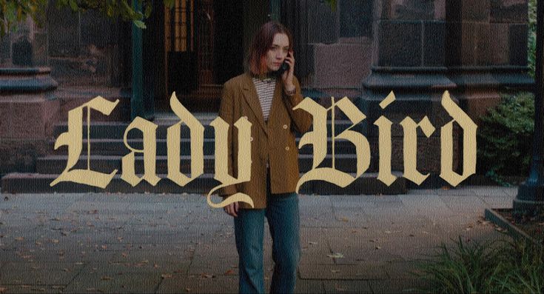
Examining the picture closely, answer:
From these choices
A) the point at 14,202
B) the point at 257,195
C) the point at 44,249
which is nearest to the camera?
the point at 257,195

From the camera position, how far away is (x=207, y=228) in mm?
9258

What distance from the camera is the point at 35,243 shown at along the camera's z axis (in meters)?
8.52

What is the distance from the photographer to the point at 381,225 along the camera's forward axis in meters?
9.47

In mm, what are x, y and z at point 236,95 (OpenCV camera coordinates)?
(-203, -292, 5188)

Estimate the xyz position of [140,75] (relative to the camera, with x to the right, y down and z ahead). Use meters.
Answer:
(-1.88, -1.01, 12.95)

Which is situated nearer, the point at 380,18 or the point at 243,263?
the point at 243,263

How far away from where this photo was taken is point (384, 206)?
10742 mm

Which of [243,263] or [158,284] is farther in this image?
[158,284]

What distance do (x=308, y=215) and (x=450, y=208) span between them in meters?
1.77

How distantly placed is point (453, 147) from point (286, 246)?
7.56 metres

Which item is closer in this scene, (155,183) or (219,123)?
(219,123)

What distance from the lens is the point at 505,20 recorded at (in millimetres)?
13656

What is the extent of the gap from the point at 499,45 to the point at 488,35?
24 cm

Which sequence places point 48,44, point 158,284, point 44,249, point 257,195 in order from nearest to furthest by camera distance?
point 257,195
point 158,284
point 44,249
point 48,44

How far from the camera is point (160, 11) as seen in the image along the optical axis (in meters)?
14.6

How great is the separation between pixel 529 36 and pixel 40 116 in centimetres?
1152

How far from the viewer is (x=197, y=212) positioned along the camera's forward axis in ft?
33.9

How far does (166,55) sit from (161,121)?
235 inches

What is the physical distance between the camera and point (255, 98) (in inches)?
204

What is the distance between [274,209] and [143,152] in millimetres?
7617

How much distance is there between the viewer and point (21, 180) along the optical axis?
38.7 feet

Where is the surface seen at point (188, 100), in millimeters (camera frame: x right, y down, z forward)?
(-1693, -944, 18359)
